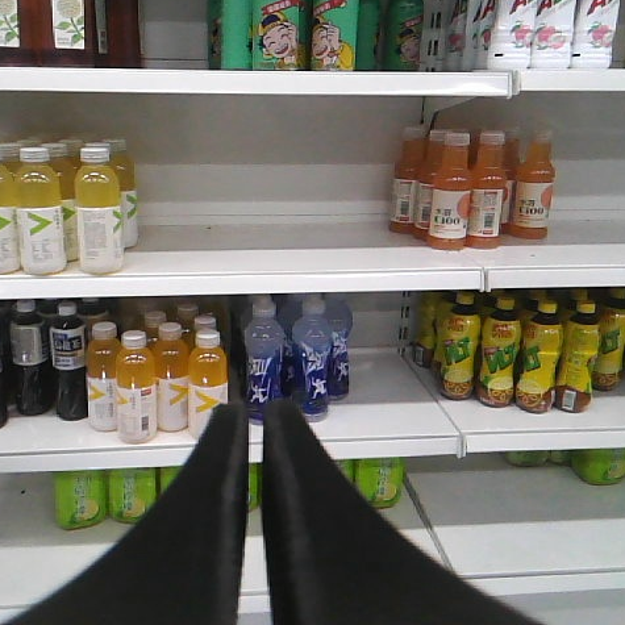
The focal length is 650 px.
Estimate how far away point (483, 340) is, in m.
1.180
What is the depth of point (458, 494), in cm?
136.7
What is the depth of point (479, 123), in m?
1.242
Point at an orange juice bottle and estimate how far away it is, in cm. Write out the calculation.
Pixel: (534, 176)
Opposite edges: (527, 237), (543, 131)
Size in the image = sqrt((543 - 527)**2 + (237 - 131)**2) = 107 px
Actual size ~ 19.2 cm
Depth = focal length * actual size / size in the image = 650 * 19.2 / 107 = 116.6 cm
